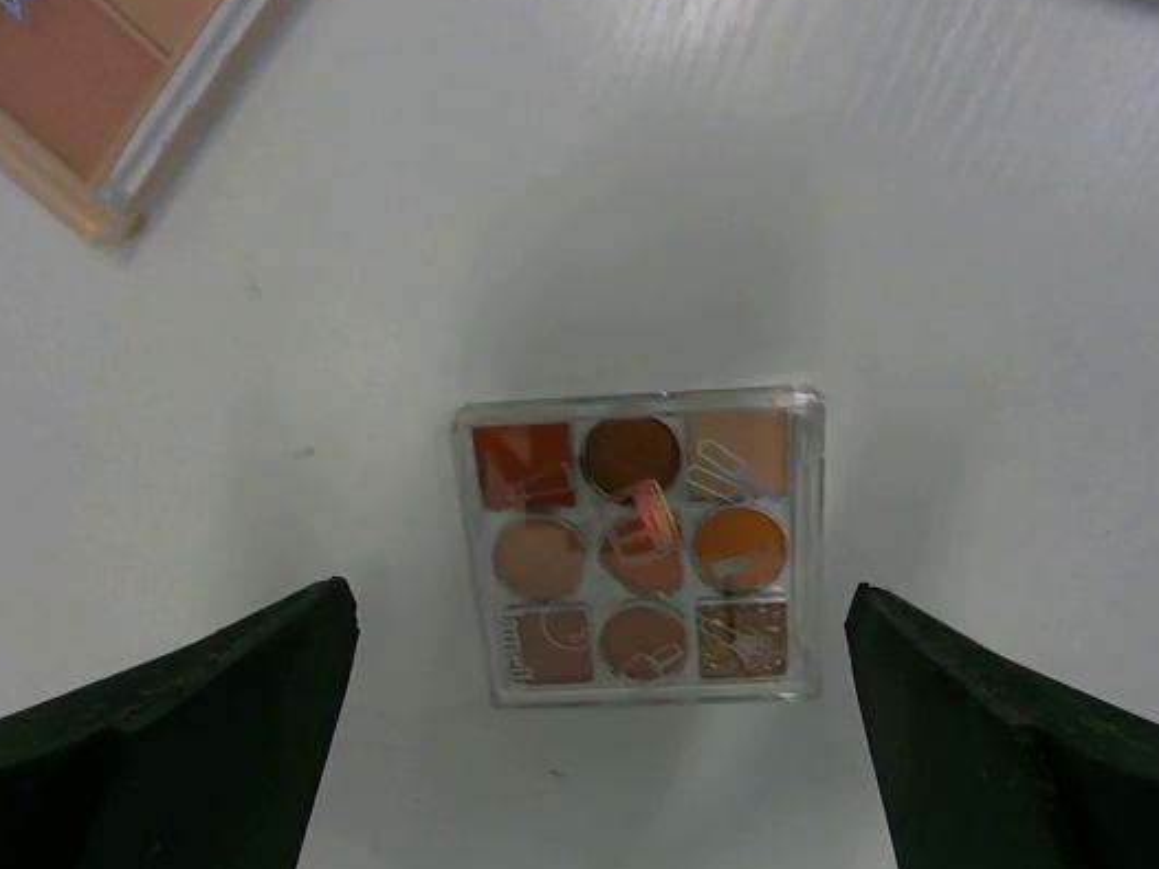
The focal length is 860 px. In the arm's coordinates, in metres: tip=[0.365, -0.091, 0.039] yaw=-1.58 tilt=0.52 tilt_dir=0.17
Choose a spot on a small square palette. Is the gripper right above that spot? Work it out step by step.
Small square palette: at (643, 529)
Spot straight below the gripper: (620, 538)
Offset right in the picture ≈ 0.004 m
Offset up in the picture ≈ 0.002 m
Picture right, in the arm's axes = (cos(yaw), sin(yaw)) = (cos(-1.58), sin(-1.58)) = (-0.009, -1.000)
Picture up, in the arm's axes = (-sin(yaw), cos(yaw)) = (1.000, -0.009)
Move = offset right × picture right + offset up × picture up = 0.004 × (-0.009, -1.000) + 0.002 × (1.000, -0.009) = (0.002, -0.004) m
Goal = tip + move = (0.365, -0.091) + (0.002, -0.004) = (0.367, -0.095) m
Distance to move = √(0.002² + (-0.004)²) = 0.004 m
Lined up (within 0.02 m)? 0.004 < 0.02, so yes
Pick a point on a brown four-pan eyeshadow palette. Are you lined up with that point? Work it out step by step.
Brown four-pan eyeshadow palette: at (82, 75)
Spot straight below the gripper: (620, 538)
Offset right in the picture ≈ -0.091 m
Offset up in the picture ≈ 0.086 m
Picture right, in the arm's axes = (cos(yaw), sin(yaw)) = (cos(-1.58), sin(-1.58)) = (-0.009, -1.000)
Picture up, in the arm's axes = (-sin(yaw), cos(yaw)) = (1.000, -0.009)
Move = offset right × picture right + offset up × picture up = -0.091 × (-0.009, -1.000) + 0.086 × (1.000, -0.009) = (0.087, 0.090) m
Goal = tip + move = (0.365, -0.091) + (0.087, 0.090) = (0.452, -0.001) m
Distance to move = √(0.087² + 0.090²) = 0.125 m
Lined up (within 0.02 m)? 0.125 ≥ 0.02, so no
